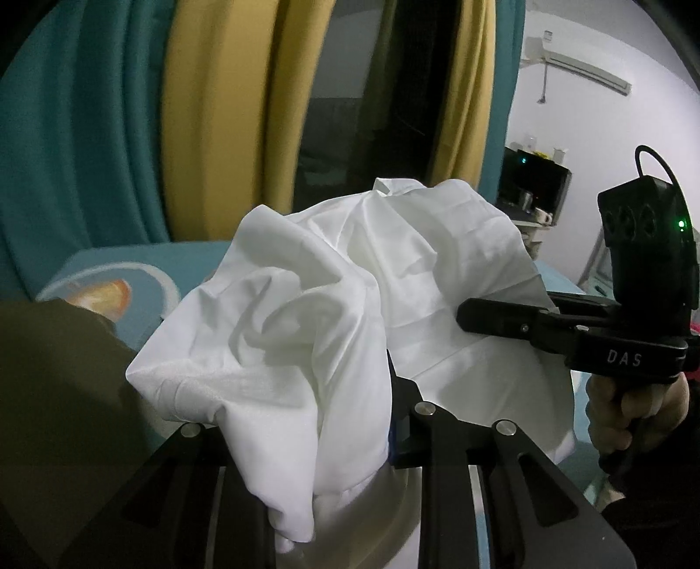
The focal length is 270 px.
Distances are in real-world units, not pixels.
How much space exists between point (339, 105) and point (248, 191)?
79.9cm

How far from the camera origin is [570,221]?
1411 millimetres

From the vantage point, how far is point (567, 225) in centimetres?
143.9

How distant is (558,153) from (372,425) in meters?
2.077

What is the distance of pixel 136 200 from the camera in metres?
0.353

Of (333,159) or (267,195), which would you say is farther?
(333,159)

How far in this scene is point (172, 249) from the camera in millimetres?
412

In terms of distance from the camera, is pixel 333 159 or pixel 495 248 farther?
pixel 333 159

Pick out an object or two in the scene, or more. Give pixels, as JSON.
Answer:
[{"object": "white garment", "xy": [306, 306]}]

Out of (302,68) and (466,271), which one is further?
(302,68)

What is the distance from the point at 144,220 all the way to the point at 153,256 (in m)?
0.078

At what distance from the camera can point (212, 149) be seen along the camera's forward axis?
39.6 centimetres

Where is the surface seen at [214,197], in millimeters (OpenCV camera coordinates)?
(-253, -171, 453)

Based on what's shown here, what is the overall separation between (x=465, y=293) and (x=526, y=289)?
47mm

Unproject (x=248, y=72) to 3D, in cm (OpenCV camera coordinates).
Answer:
(-17.4, -37.8, 34.4)

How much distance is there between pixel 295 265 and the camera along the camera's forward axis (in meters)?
0.108

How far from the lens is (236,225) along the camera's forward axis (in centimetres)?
51.0

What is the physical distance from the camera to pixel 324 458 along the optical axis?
70 millimetres
